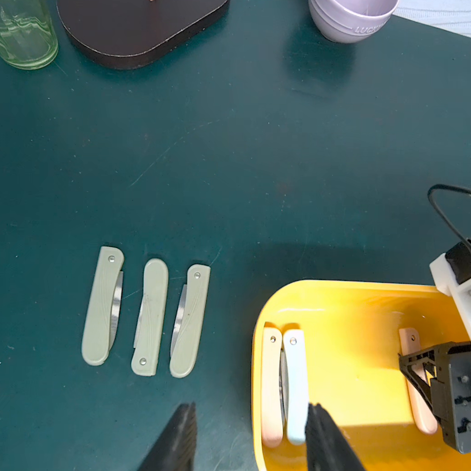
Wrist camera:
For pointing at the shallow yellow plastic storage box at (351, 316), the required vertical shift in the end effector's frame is down.
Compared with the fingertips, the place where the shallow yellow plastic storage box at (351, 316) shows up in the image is higher.
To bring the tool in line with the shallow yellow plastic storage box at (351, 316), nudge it right.
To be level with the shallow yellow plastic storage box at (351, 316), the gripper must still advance 19.9 cm.
